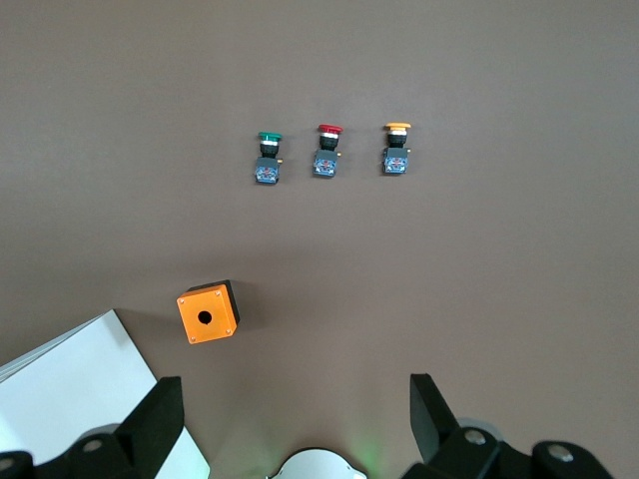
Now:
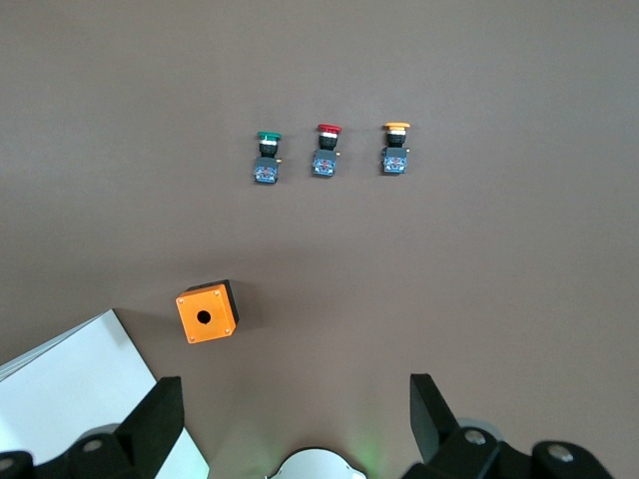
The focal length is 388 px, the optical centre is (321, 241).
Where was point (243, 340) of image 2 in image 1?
[244, 341]
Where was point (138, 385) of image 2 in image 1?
[139, 385]
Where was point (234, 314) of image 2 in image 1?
[235, 315]
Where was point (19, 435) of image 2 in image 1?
[20, 435]
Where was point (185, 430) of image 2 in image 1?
[185, 430]
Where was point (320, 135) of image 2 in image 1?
[321, 135]
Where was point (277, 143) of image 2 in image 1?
[277, 143]
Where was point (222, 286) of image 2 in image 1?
[223, 287]
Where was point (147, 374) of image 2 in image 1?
[148, 374]
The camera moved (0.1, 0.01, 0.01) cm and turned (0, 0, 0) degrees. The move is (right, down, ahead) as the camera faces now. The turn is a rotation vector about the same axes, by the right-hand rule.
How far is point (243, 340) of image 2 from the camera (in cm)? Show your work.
In image 1: (244, 341)
Lens distortion: small
Corrected for the turn = (244, 341) rotated by (0, 0, 0) degrees = (244, 341)
Shift in x = 244 - 243 = 1 px, too small to triangulate
Estimated depth: about 67.7 cm
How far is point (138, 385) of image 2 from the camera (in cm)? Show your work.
In image 1: (139, 385)
Lens distortion: small
Corrected for the turn = (139, 385) rotated by (0, 0, 0) degrees = (139, 385)
Shift in x = 139 - 138 = 1 px, too small to triangulate
Estimated depth: about 63.4 cm
